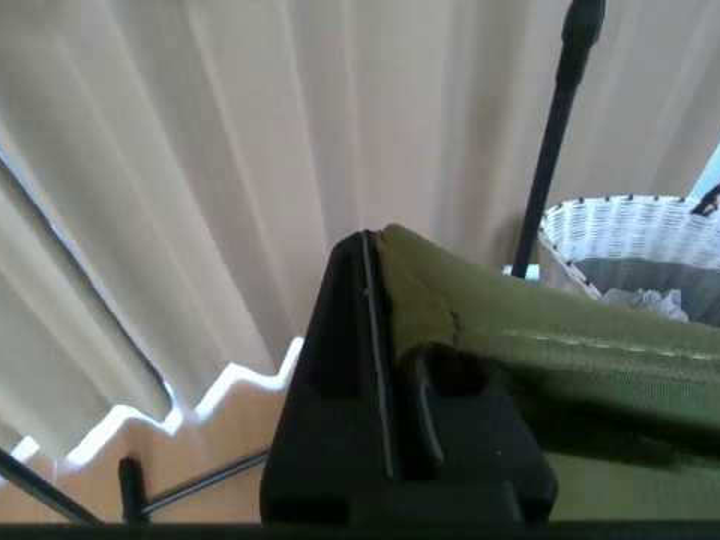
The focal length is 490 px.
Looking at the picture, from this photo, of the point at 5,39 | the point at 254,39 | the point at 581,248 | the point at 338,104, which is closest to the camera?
the point at 5,39

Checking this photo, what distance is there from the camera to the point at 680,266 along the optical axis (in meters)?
0.86

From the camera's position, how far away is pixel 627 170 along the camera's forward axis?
3.677 ft

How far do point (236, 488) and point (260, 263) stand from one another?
1.493 feet

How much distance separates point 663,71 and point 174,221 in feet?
3.09

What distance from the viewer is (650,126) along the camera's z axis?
104.5 centimetres

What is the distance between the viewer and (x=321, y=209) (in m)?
0.82

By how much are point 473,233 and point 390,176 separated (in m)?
0.28

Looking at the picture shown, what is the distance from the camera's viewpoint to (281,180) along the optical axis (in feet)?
2.53

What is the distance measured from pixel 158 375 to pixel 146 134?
0.52 m

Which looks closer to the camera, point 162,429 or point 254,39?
point 254,39

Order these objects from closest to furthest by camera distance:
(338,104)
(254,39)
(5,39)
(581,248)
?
(5,39) < (254,39) < (338,104) < (581,248)

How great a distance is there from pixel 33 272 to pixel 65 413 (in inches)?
14.02

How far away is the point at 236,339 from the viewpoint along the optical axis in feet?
3.21

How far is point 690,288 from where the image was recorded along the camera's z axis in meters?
0.90

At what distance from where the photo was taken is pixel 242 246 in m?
0.83

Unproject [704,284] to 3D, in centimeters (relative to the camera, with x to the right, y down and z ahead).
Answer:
(60.7, 2.5, 88.1)

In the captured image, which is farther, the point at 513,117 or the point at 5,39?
the point at 513,117

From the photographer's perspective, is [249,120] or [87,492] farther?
[87,492]

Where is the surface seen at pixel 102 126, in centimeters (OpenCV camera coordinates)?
(-33.3, -18.5, 61.3)

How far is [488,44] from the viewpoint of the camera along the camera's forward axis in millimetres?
742

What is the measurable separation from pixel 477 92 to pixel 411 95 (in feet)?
0.39

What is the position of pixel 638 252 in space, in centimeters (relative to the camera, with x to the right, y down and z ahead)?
(48.9, -3.1, 87.6)
